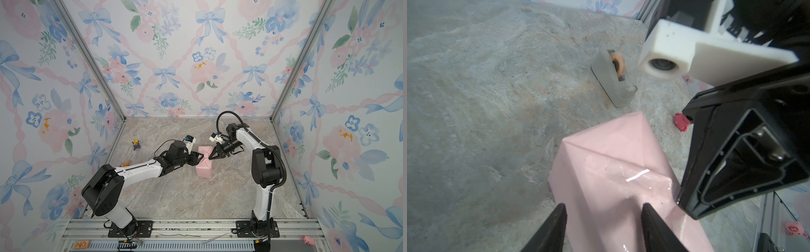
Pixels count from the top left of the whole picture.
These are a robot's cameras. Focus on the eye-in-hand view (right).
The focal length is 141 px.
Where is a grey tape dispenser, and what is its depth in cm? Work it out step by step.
Pixel: (612, 80)
Edges: (601, 85), (625, 69)
Size in the image = sqrt((625 - 601)**2 + (85 - 69)**2) = 29 px
True size ~ 6.1 cm
Depth = focal length * true size / size in the image = 141 * 6.1 / 29 = 29.7 cm
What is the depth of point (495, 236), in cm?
15.1
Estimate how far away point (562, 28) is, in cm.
34.1
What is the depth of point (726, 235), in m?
0.301
